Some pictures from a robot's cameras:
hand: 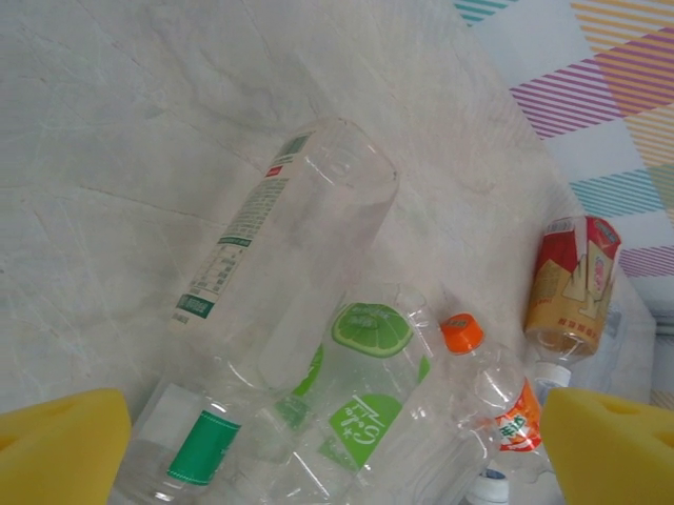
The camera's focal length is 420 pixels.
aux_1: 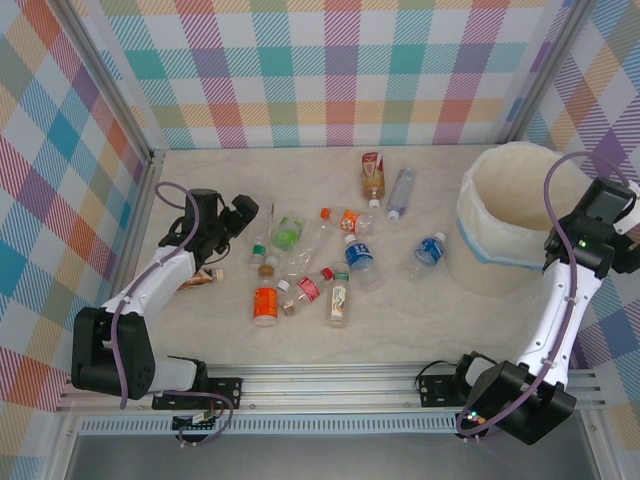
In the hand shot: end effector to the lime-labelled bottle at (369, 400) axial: 8.8 cm
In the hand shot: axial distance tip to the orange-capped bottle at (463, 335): 18.9 cm
